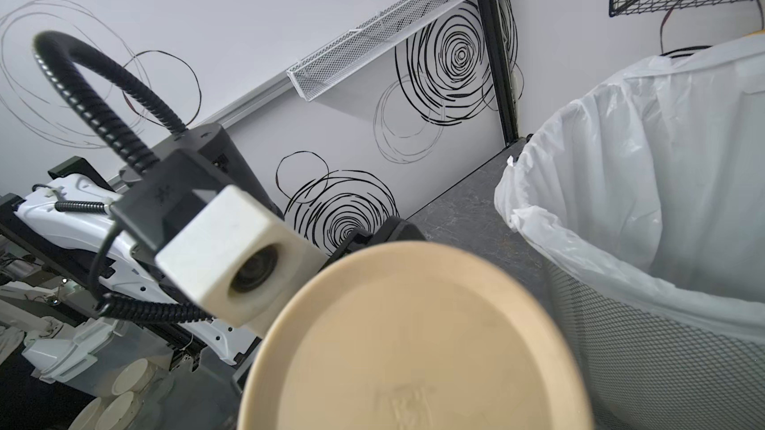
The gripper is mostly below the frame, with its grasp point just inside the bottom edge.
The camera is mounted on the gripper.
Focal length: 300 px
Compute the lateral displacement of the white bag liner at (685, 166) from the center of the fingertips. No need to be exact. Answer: right: 28 cm
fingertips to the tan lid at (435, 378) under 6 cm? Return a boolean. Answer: true
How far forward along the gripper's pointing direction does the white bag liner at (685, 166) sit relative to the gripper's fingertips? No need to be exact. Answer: approximately 24 cm
